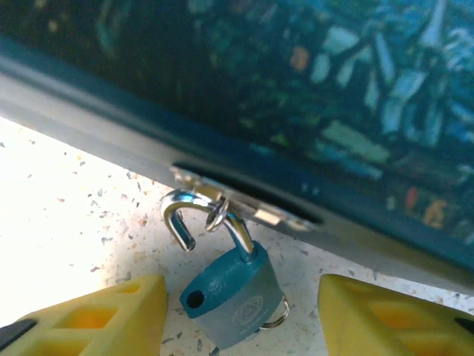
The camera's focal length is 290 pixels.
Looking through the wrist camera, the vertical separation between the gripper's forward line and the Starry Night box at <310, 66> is 2.7 inches up.
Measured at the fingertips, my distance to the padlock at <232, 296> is 1.0 inches.
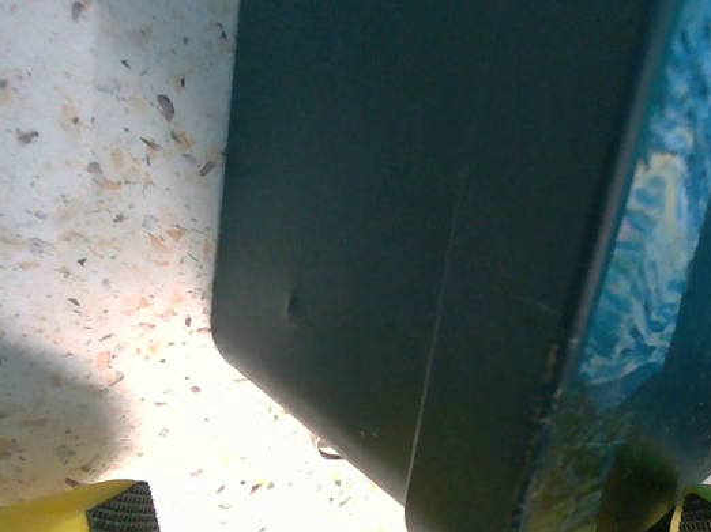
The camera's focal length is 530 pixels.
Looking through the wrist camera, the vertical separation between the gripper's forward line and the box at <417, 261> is 2.0 inches up.
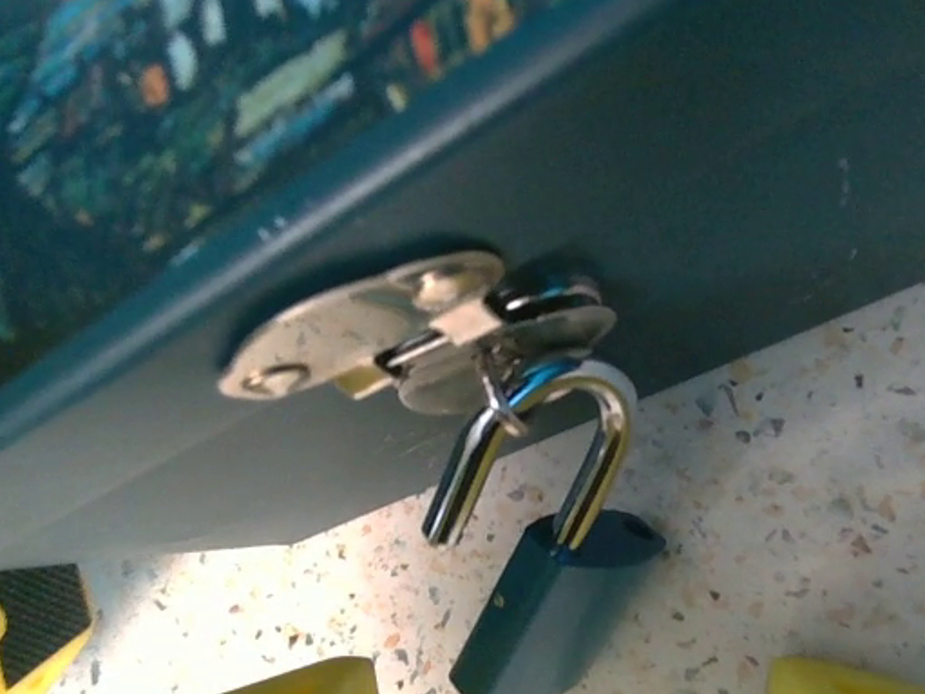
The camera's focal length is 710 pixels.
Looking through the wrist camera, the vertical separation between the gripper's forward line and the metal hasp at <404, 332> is 2.2 inches up.
